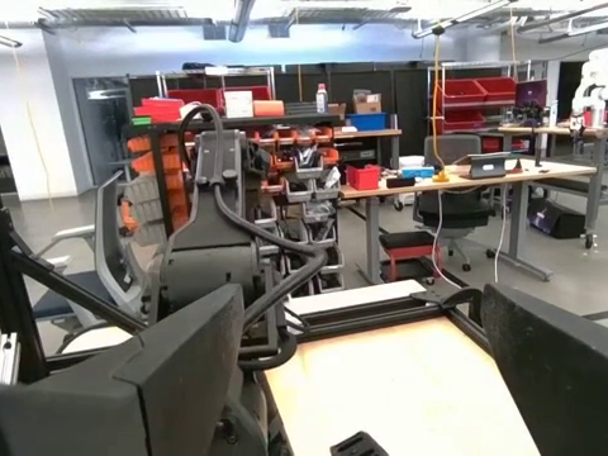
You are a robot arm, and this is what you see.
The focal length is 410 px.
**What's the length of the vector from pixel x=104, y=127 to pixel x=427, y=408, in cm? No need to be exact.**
582 centimetres

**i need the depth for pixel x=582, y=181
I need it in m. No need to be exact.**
3.33 metres

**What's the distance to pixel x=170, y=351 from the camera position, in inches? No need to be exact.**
3 inches

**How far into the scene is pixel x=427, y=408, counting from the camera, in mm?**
552 millimetres

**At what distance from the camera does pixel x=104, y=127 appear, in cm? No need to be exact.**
544 centimetres

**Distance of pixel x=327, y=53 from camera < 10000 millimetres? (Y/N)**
Y

